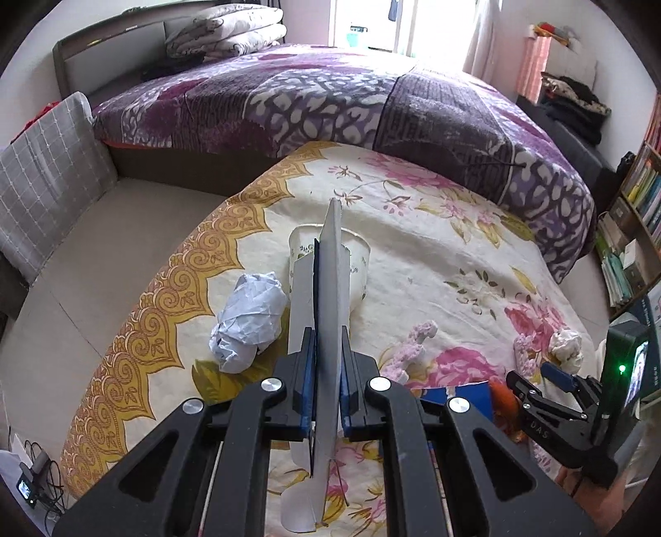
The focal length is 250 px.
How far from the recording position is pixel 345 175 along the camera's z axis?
0.359 m

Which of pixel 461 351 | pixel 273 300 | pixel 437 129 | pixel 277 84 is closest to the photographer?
pixel 273 300

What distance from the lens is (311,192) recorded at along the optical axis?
32.9 centimetres

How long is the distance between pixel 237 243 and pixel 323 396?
0.756ft

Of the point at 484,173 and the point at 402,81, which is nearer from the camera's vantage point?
the point at 484,173

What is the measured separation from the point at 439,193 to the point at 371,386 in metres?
0.360

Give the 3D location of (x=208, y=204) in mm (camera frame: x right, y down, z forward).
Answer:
(-368, -217, 717)

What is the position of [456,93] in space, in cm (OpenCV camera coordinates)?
(35.6, -48.7, 49.4)

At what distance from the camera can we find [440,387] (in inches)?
7.94

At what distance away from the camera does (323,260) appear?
119 mm

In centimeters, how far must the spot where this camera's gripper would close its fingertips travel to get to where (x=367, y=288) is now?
13.6

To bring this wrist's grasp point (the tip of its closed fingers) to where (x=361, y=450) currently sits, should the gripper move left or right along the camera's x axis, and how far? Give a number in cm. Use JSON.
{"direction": "right", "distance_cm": 3.0}

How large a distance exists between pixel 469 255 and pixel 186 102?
2.344 ft

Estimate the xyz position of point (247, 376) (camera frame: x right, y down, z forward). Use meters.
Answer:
(-0.068, 0.089, 0.202)

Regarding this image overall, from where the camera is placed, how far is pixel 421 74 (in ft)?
2.055

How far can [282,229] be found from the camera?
0.987 ft

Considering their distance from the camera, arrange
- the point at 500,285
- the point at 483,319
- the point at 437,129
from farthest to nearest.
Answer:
1. the point at 437,129
2. the point at 500,285
3. the point at 483,319

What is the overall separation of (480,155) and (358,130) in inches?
9.12

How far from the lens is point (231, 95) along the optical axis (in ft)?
1.465

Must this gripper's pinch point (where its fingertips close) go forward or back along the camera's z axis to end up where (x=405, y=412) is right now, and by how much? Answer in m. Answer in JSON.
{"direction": "back", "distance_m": 0.068}

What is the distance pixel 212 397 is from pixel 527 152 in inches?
24.29

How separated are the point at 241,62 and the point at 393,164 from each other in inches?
37.84

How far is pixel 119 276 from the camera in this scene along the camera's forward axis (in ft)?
1.821

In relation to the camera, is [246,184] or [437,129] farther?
[246,184]

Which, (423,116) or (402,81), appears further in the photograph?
(402,81)

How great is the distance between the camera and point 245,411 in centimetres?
6.3

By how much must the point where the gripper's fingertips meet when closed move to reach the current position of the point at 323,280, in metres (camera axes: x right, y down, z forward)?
(-0.001, -0.032, -0.014)
